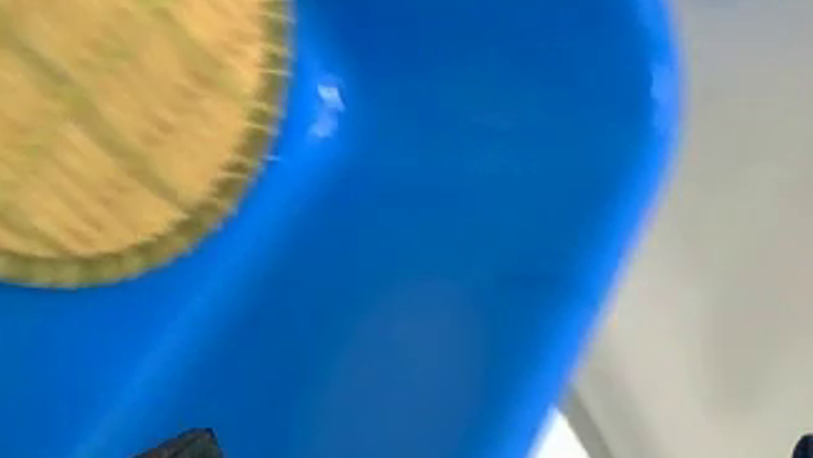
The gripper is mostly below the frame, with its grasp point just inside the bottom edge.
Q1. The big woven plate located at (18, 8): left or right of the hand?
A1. left

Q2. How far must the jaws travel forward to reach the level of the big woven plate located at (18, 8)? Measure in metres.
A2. 0.171

